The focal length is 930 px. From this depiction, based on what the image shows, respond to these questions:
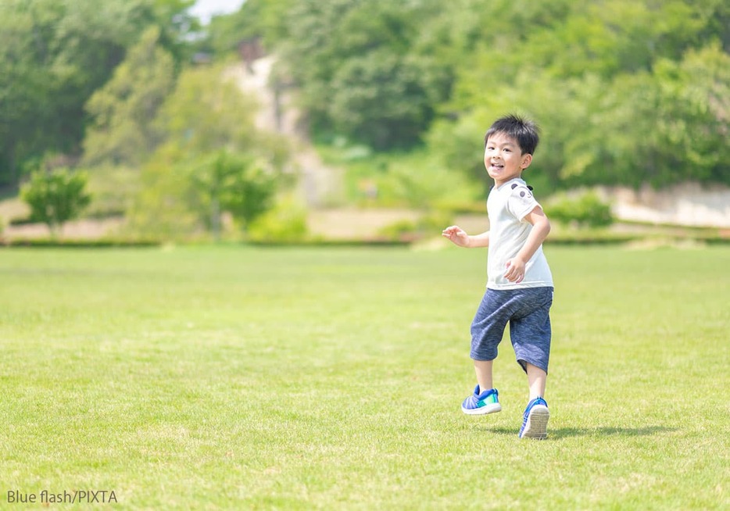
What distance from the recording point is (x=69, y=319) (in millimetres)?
9977

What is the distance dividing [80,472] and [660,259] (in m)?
21.1

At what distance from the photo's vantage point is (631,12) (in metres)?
42.7

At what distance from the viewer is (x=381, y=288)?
14938mm

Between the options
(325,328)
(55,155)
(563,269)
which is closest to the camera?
(325,328)

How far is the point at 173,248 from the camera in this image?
1326 inches

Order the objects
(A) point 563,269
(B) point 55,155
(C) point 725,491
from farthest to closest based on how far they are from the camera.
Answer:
(B) point 55,155
(A) point 563,269
(C) point 725,491

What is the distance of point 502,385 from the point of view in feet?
20.9

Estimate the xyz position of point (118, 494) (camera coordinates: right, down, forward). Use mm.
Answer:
(-931, 905, 3527)

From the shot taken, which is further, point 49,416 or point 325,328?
point 325,328

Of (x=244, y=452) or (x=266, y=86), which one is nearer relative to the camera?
(x=244, y=452)

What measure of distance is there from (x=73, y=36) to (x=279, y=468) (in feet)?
131

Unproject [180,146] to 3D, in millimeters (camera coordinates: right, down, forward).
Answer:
(-9052, -5340, 45750)

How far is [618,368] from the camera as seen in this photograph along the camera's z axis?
274 inches

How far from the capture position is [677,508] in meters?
3.40

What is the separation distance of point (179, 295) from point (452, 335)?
5448 millimetres

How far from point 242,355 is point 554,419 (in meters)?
3.32

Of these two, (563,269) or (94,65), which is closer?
(563,269)

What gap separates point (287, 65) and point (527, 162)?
62512 millimetres

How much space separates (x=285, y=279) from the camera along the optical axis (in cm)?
1714

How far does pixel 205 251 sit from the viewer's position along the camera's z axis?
1234 inches

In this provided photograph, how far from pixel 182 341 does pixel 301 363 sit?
5.44ft

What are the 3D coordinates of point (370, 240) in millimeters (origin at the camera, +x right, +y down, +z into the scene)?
(188, -565, 34625)
